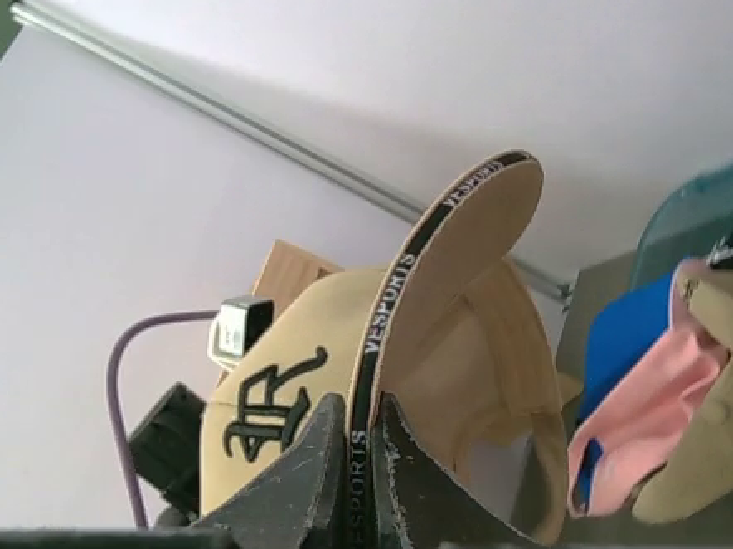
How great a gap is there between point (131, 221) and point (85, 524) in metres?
0.409

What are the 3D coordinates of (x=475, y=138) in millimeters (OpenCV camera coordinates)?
(144, -178, 869)

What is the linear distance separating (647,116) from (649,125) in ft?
0.049

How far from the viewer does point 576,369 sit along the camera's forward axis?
3.146 feet

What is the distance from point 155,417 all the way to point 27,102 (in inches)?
25.42

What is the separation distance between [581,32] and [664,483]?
440 mm

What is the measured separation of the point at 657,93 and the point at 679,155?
10.3 centimetres

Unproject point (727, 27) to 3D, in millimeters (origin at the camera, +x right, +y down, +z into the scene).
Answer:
(330, -225, 598)

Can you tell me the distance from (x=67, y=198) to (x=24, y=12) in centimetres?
26.7

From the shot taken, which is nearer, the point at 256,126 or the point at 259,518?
the point at 259,518

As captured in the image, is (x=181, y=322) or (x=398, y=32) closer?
(x=398, y=32)

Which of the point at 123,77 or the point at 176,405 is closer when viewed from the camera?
the point at 176,405

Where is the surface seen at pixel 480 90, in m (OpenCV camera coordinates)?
(0.136, -0.218, 0.787)

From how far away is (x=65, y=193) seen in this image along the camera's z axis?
90.2cm

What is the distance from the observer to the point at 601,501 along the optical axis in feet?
1.985

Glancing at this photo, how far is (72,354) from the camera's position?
33.65 inches

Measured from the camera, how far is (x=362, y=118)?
916 mm

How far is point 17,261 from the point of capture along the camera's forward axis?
0.861 meters

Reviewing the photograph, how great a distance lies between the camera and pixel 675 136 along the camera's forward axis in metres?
0.740

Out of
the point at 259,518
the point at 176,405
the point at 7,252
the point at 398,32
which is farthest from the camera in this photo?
the point at 7,252

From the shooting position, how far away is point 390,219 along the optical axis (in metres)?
1.059

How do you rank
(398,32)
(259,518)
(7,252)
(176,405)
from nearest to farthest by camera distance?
(259,518)
(176,405)
(398,32)
(7,252)

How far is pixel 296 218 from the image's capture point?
1006mm
